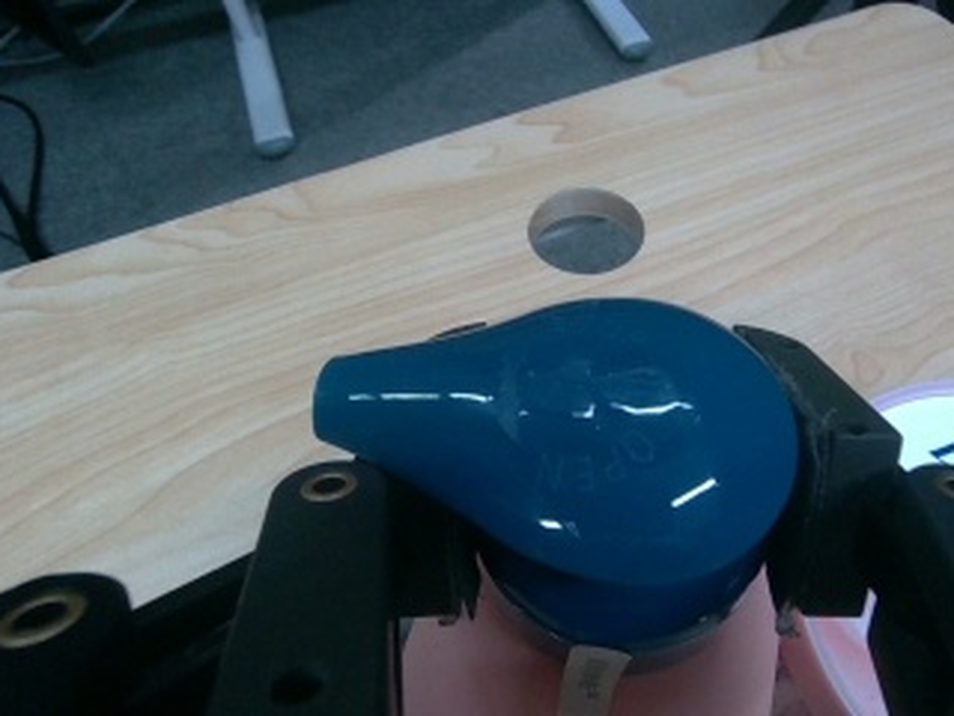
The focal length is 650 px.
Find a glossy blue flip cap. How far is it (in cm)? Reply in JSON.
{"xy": [588, 422], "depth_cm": 7.5}
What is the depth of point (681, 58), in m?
1.383
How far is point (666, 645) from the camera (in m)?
0.083
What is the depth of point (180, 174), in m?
1.218
